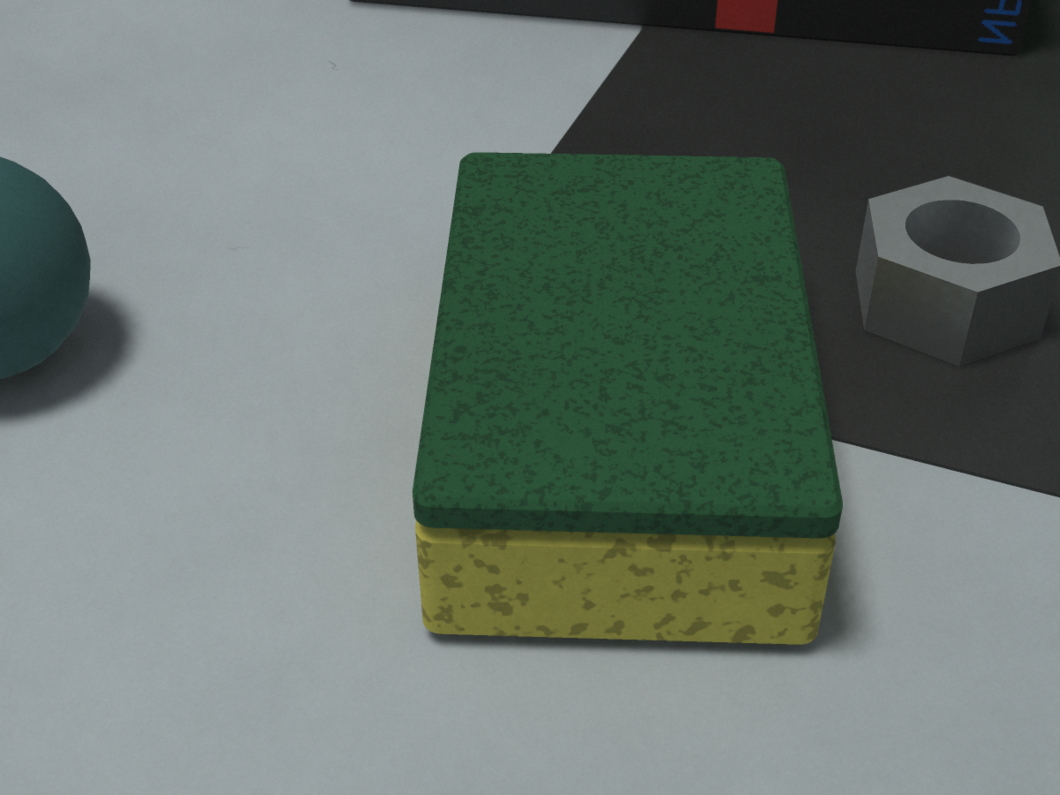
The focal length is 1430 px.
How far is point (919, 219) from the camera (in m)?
0.270
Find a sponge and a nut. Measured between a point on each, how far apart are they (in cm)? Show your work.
Sponge: pixel (624, 406), depth ≈ 20.6 cm
Nut: pixel (953, 293), depth ≈ 25.0 cm
Gap across the image ≈ 6.3 cm
Depth gap = 25.0 - 20.6 = 4.4 cm
Distance = sqrt(gap across the image^2 + depth gap^2) = sqrt(6.3^2 + 4.4^2) = 7.7 cm
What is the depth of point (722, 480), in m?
0.195
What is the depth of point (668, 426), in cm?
20.3
